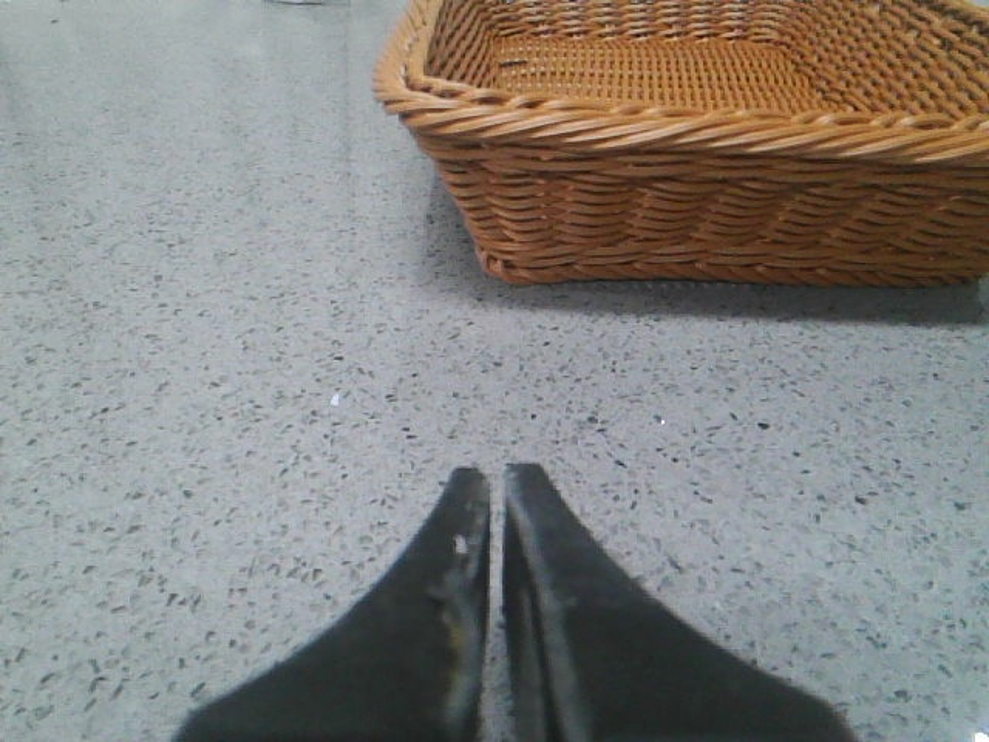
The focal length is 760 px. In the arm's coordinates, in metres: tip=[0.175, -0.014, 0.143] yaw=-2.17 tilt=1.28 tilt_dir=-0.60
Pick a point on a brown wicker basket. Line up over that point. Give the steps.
Brown wicker basket: pixel (722, 139)
Where the gripper would land: (477, 692)
Gap right in the image: about 0.056 m
Gap up in the image: about 0.112 m
Image right, in the arm's axes = (cos(yaw), sin(yaw)) = (cos(-2.17), sin(-2.17)) = (-0.564, -0.826)
Image up, in the arm's axes = (-sin(yaw), cos(yaw)) = (0.826, -0.564)
Move = gap right * image right + gap up * image up = 0.056 * (-0.564, -0.826) + 0.112 * (0.826, -0.564) = (0.061, -0.109) m
New position = tip + move = (0.175, -0.014) + (0.061, -0.109) = (0.236, -0.123) m
Length of the move = sqrt(0.061^2 + (-0.109)^2) = 0.125 m
Lined up to begin with (within 0.02 m)? 0.125 >= 0.02, so no
